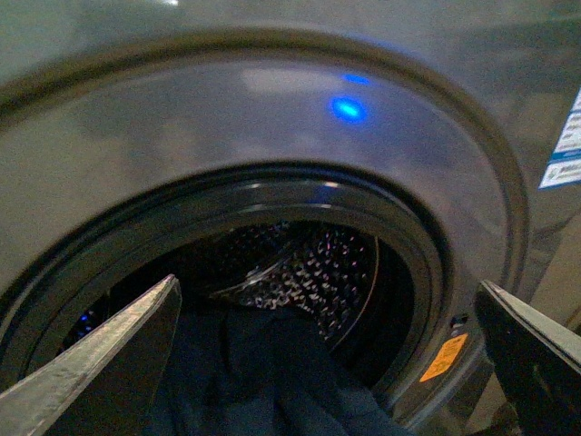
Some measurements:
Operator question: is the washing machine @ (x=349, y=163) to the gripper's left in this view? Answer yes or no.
No.
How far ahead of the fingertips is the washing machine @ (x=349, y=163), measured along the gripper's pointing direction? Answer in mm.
110 mm.
